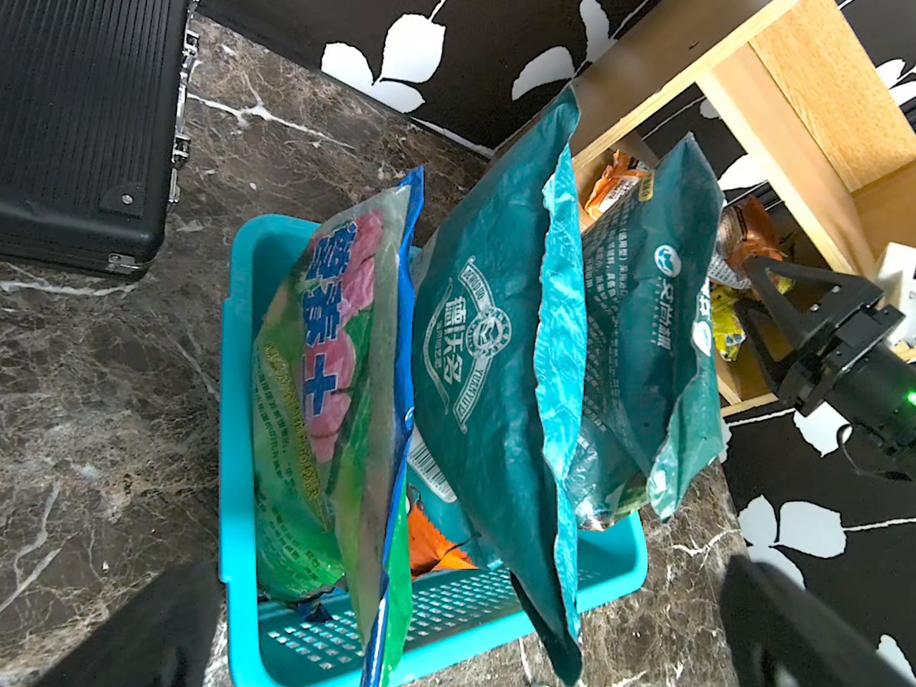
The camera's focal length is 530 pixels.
Current distance from fingertips to the green bag @ (x=654, y=433) in inches? Format: JSON
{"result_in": 7.7}
For the turquoise basket @ (x=295, y=664), what's the left/right correction for the gripper in inches? Format: JSON Positive means right.
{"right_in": -3.6}
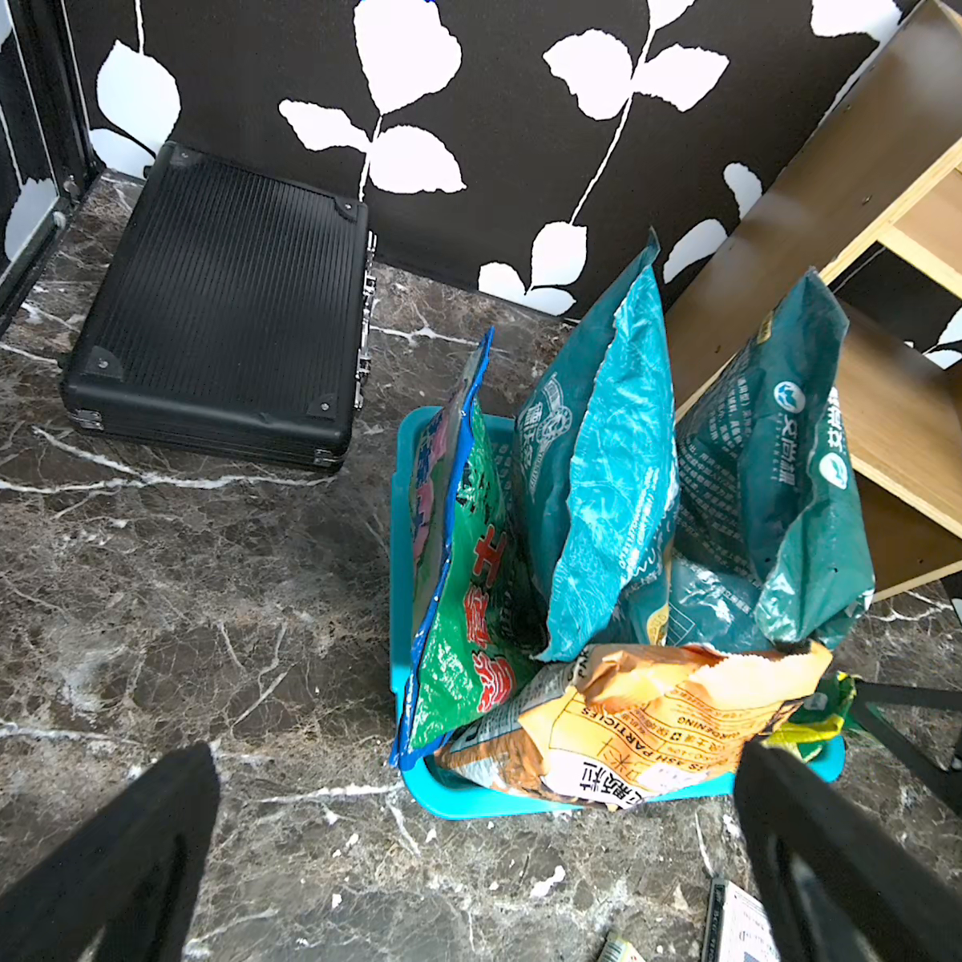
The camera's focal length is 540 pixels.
Current distance from fingertips to the green bag @ (x=774, y=563) in inches? Format: JSON
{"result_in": 8.4}
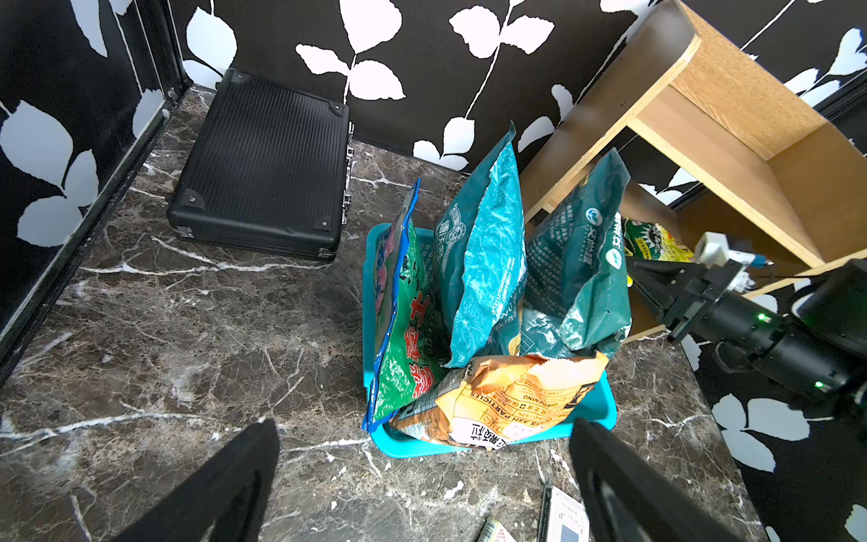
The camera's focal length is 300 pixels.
Current distance from fingertips to the green bag @ (x=576, y=320) in inches? Format: JSON
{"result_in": 7.9}
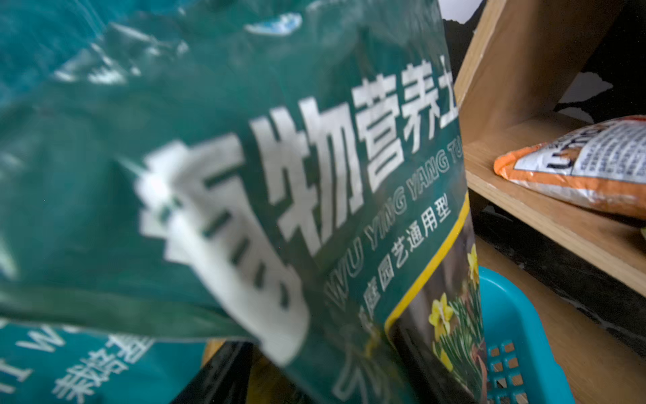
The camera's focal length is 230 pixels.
Current distance from fingertips to the green bag @ (x=306, y=114) in inches? Format: JSON
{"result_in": 3.2}
